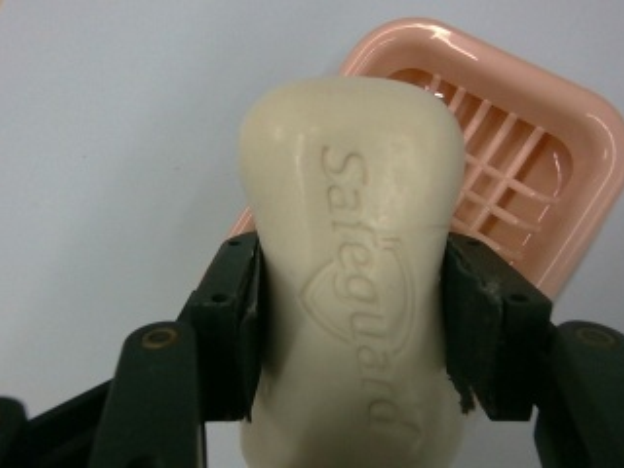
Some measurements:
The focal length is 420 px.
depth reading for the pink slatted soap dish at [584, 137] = 113 millimetres
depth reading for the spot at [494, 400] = 72 millimetres
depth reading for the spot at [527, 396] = 71 millimetres
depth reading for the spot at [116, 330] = 178 millimetres
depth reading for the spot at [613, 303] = 131 millimetres
